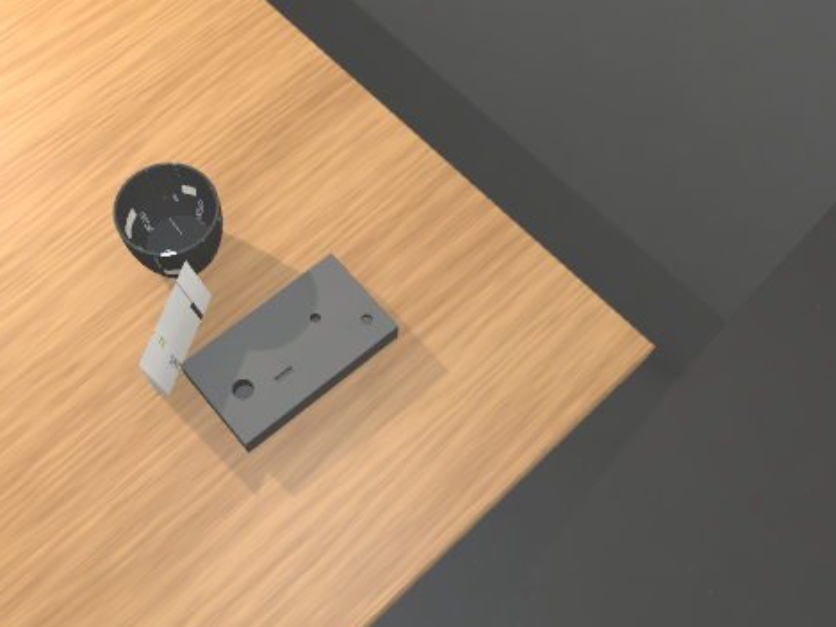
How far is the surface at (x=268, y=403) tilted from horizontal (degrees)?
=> 0
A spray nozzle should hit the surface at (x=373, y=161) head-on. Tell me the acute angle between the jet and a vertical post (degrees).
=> 0
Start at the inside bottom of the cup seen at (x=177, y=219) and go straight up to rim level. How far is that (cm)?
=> 5
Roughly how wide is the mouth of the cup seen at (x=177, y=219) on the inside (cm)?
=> 7
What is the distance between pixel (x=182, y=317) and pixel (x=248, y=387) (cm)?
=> 6
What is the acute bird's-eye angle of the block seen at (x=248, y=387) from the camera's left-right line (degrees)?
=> 41
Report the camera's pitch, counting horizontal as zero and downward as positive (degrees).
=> 66
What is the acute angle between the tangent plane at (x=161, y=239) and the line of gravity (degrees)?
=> 90
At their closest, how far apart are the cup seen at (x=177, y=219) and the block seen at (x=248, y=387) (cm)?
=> 5
